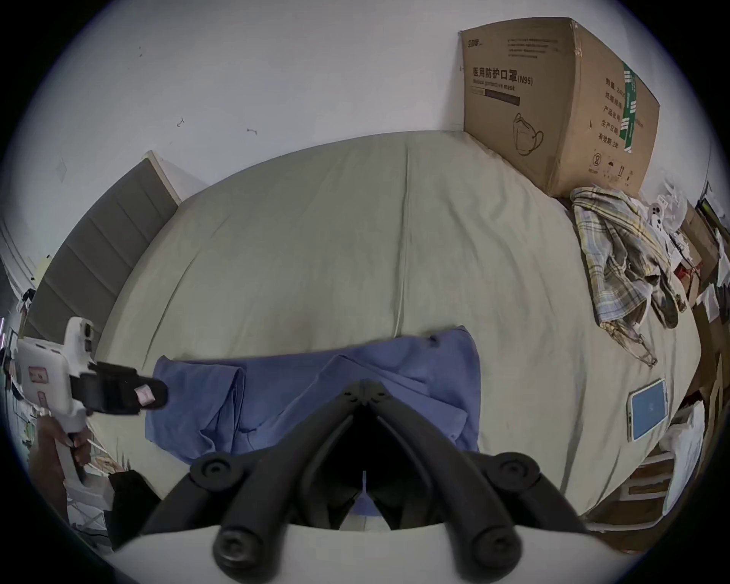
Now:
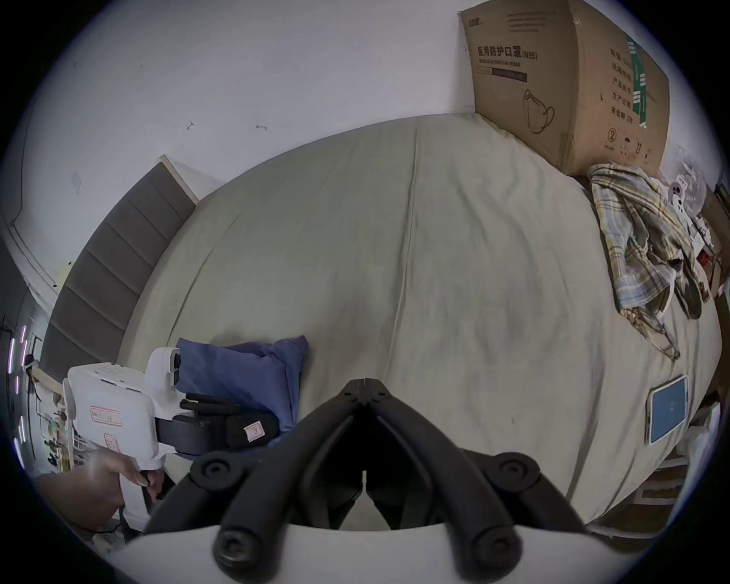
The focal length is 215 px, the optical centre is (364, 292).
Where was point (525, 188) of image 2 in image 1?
[512, 208]
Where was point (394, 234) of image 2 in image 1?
[389, 249]
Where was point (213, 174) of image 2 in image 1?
[199, 175]
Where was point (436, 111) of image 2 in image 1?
[426, 127]
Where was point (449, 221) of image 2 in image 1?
[442, 239]
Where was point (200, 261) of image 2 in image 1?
[184, 264]
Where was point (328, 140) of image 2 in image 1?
[318, 148]
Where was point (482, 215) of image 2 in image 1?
[472, 233]
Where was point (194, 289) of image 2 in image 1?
[177, 294]
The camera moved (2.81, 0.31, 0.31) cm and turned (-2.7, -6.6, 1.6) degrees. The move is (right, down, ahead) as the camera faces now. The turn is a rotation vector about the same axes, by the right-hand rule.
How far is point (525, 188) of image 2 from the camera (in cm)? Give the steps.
Same point in image 1: (512, 208)
Lens distortion: too large to triangulate
Depth by eye ≈ 30.6 cm
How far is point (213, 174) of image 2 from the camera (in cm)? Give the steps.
Same point in image 1: (199, 175)
Lens distortion: too large to triangulate
Depth by eye ≈ 86.6 cm
